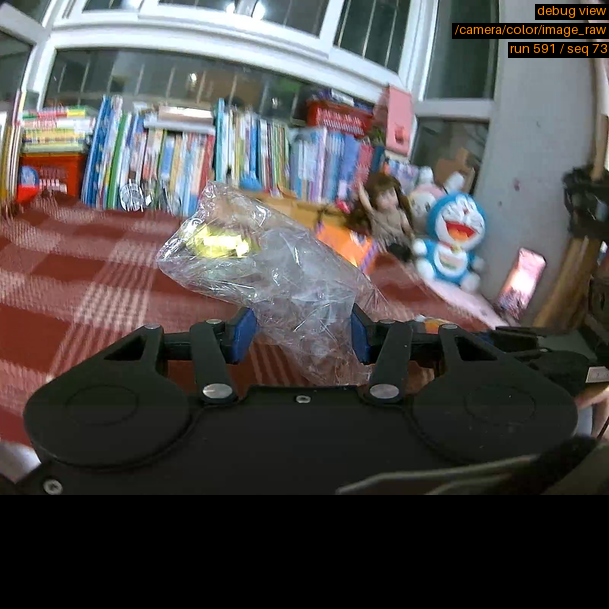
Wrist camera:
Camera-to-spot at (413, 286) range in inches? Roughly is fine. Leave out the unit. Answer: 23
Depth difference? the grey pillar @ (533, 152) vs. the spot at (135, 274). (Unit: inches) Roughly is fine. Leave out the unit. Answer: 7
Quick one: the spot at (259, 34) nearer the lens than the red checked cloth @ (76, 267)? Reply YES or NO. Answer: NO
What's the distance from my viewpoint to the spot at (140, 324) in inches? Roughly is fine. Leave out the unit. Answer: 11
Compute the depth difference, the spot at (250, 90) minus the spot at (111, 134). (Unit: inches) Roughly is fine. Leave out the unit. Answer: 14
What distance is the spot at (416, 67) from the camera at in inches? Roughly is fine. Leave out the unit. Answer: 38
